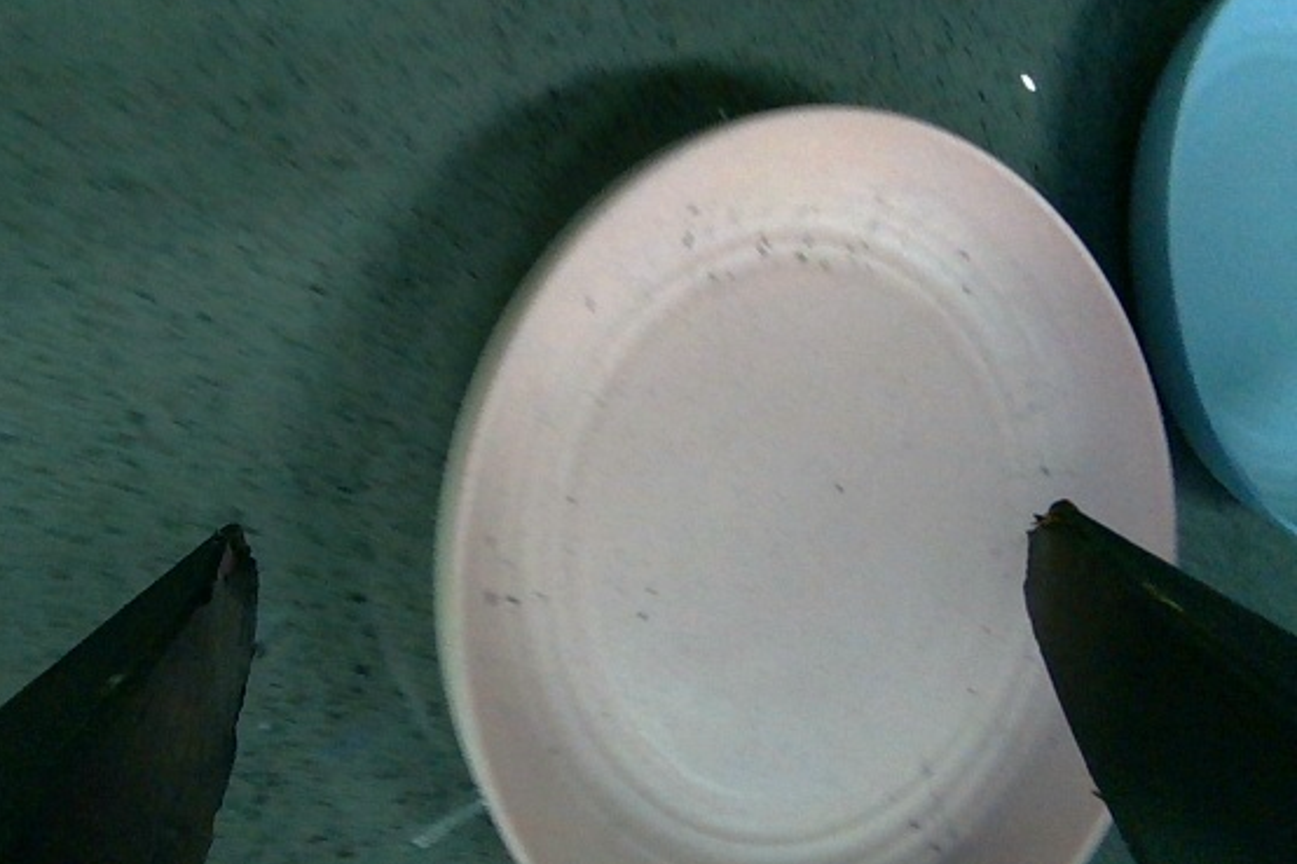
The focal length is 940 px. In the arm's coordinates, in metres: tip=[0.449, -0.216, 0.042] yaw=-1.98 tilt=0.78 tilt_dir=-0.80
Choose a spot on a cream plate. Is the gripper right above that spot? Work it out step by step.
Cream plate: pixel (785, 396)
Going straight down, the gripper lands at: (382, 530)
Gap right in the image ~ 0.103 m
Gap up in the image ~ 0.036 m
Image right, in the arm's axes = (cos(yaw), sin(yaw)) = (cos(-1.98), sin(-1.98)) = (-0.398, -0.917)
Image up, in the arm's axes = (-sin(yaw), cos(yaw)) = (0.917, -0.398)
Move = gap right * image right + gap up * image up = 0.103 * (-0.398, -0.917) + 0.036 * (0.917, -0.398) = (-0.008, -0.109) m
New position = tip + move = (0.449, -0.216) + (-0.008, -0.109) = (0.441, -0.325) m
Distance to move = sqrt((-0.008)**2 + (-0.109)**2) = 0.109 m
Lined up (within 0.02 m)? 0.109 >= 0.02, so no
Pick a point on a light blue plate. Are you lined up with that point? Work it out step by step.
Light blue plate: pixel (1220, 303)
Going straight down, the gripper lands at: (382, 530)
Gap right in the image ~ 0.288 m
Gap up in the image ~ 0.082 m
Image right, in the arm's axes = (cos(yaw), sin(yaw)) = (cos(-1.98), sin(-1.98)) = (-0.398, -0.917)
Image up, in the arm's axes = (-sin(yaw), cos(yaw)) = (0.917, -0.398)
Move = gap right * image right + gap up * image up = 0.288 * (-0.398, -0.917) + 0.082 * (0.917, -0.398) = (-0.039, -0.297) m
New position = tip + move = (0.449, -0.216) + (-0.039, -0.297) = (0.410, -0.513) m
Distance to move = sqrt((-0.039)**2 + (-0.297)**2) = 0.300 m
Lined up (within 0.02 m)? 0.300 >= 0.02, so no
